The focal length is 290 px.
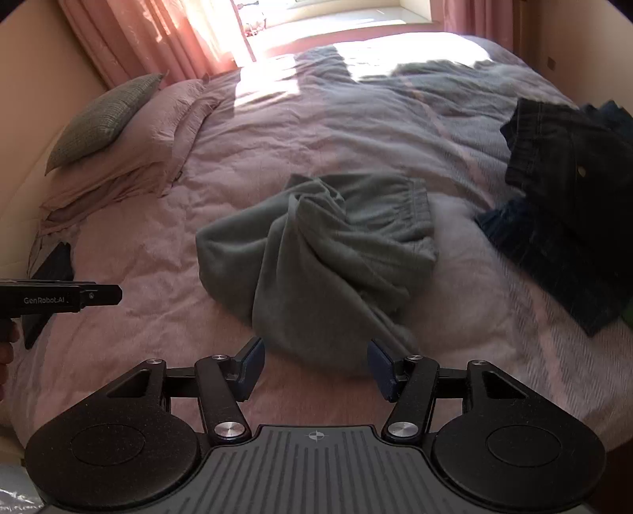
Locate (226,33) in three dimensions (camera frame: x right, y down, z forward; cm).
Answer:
(-50.5, -134.2, 118.0)

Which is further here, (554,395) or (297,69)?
(297,69)

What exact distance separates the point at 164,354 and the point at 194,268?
18.6 centimetres

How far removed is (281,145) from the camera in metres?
0.685

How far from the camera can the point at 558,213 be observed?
0.313 metres

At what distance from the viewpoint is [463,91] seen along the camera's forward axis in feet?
2.122

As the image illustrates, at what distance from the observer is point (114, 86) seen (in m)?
1.279

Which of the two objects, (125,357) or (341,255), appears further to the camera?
(125,357)

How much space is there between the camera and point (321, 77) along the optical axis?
82.9cm

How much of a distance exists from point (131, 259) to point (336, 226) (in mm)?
537

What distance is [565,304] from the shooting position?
337mm

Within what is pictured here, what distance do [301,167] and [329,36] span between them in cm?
136.7

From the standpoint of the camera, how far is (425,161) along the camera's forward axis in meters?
0.541

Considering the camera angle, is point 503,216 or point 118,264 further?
point 118,264

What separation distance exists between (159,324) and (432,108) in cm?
82.1

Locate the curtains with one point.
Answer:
[158,35]

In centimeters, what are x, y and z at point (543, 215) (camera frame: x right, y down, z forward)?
(33.5, -8.6, 33.4)

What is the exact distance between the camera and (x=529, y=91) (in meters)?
0.579
